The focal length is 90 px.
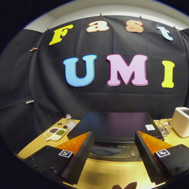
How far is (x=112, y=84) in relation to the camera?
2.363 feet

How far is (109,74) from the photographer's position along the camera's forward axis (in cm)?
70.9

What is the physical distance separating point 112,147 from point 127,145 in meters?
0.049

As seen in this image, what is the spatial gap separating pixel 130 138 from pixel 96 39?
88.9 centimetres

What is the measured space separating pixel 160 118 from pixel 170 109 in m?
0.165

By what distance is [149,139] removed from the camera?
8.5 centimetres

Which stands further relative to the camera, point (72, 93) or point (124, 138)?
point (72, 93)

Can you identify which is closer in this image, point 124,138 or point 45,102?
point 124,138

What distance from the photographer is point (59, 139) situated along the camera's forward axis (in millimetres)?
444

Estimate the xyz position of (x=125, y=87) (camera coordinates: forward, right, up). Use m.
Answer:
(0.696, 0.265, 0.070)

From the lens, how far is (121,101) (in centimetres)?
72.5

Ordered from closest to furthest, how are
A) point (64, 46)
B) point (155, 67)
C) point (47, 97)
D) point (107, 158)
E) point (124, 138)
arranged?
point (124, 138) → point (107, 158) → point (155, 67) → point (64, 46) → point (47, 97)

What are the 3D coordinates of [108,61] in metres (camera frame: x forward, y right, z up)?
(0.690, 0.106, 0.325)

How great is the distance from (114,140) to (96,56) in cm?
73.6

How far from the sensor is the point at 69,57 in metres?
0.758

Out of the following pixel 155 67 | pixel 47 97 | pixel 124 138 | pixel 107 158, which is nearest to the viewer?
pixel 124 138

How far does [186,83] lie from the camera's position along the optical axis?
0.513m

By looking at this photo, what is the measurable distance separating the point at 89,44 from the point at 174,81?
936mm

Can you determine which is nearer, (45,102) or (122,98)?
(122,98)

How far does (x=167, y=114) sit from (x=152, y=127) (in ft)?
2.214

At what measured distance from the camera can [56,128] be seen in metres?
0.553

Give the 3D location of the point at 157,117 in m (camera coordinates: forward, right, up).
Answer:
(0.663, 0.622, -0.274)

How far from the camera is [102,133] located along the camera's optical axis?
25.7cm
